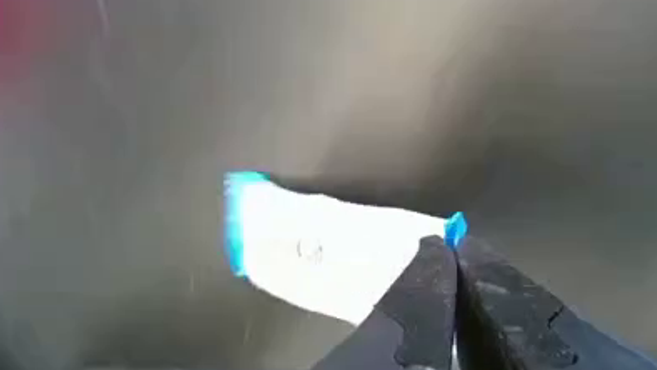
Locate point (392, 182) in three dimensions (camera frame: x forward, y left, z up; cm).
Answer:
(16.1, -2.0, 0.1)

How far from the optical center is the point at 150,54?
0.174m

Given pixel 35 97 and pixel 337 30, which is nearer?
pixel 337 30

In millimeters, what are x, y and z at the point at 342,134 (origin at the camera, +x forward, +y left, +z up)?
(163, -5, 15)

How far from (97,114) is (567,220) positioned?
5.96 inches

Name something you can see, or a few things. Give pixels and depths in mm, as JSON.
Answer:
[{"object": "blue-and-white mini bar", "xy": [319, 249], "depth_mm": 153}]

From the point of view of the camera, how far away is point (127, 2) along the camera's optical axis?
173 millimetres

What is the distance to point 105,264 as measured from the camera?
0.193 meters

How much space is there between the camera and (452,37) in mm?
149

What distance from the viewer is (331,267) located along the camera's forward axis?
0.151 metres

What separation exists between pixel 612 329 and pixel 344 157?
94mm

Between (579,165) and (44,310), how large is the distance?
0.188m

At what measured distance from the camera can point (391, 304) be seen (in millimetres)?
74

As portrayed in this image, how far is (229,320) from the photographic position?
184 millimetres

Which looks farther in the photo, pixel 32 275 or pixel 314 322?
pixel 32 275

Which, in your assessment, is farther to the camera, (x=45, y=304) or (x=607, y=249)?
(x=45, y=304)

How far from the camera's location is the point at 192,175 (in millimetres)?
178

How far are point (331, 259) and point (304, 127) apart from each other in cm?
4.1
